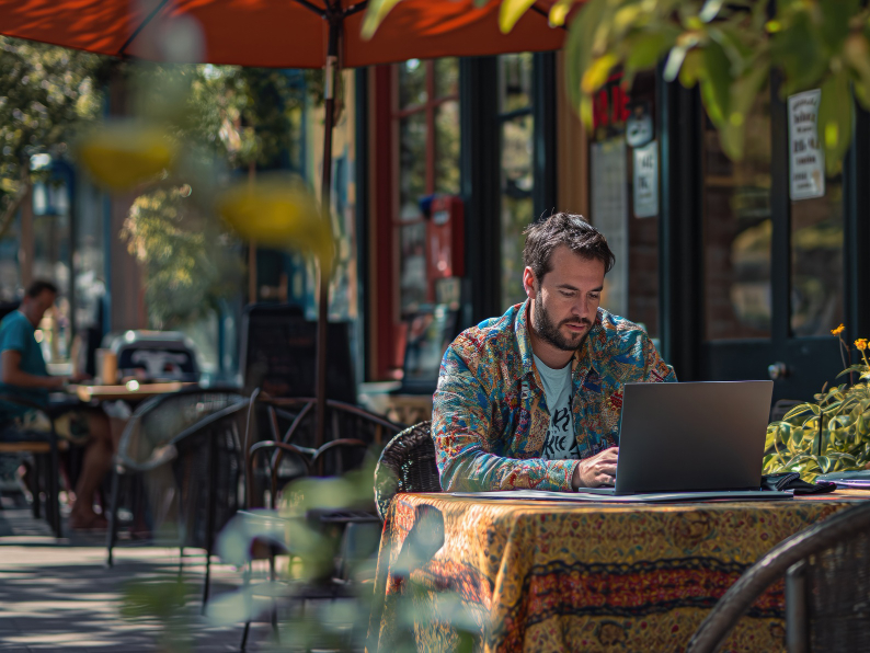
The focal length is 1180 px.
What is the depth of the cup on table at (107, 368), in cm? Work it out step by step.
Edge pixels: (107, 348), (106, 384)
True size ≈ 26.7 cm
Size in the image = √((107 − 106)² + (384 − 348)²) = 36 px
Distance = focal length × true size ÷ size in the image = 1180 × 26.7 ÷ 36 = 875.2 cm
